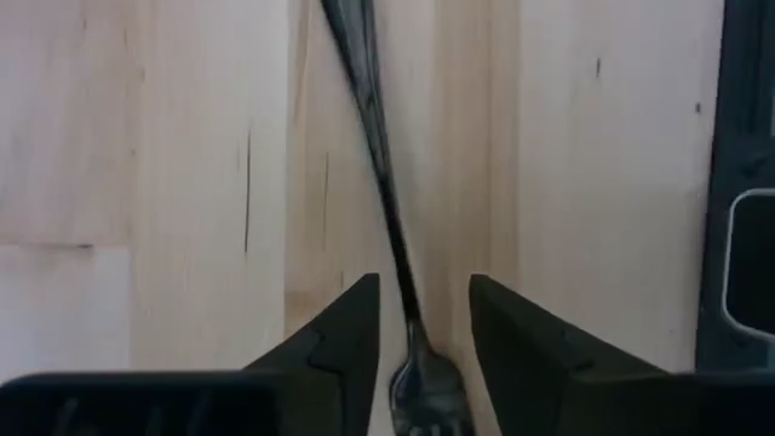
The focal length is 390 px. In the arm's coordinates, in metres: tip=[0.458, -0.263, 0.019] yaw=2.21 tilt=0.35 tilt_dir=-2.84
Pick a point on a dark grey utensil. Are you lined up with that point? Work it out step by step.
Dark grey utensil: at (429, 401)
Where the gripper would land: (416, 280)
Offset right in the image ~ 0.004 m
Offset up in the image ~ -0.039 m
Image right, in the arm's axes = (cos(yaw), sin(yaw)) = (cos(2.21), sin(2.21)) = (-0.597, 0.803)
Image up, in the arm's axes = (-sin(yaw), cos(yaw)) = (-0.803, -0.597)
Move = offset right * image right + offset up * image up = 0.004 * (-0.597, 0.803) + (-0.039) * (-0.803, -0.597) = (0.029, 0.026) m
New position = tip + move = (0.458, -0.263) + (0.029, 0.026) = (0.487, -0.237) m
Length of the move = sqrt(0.029**2 + 0.026**2) = 0.039 m
Lined up (within 0.02 m)? 0.039 >= 0.02, so no
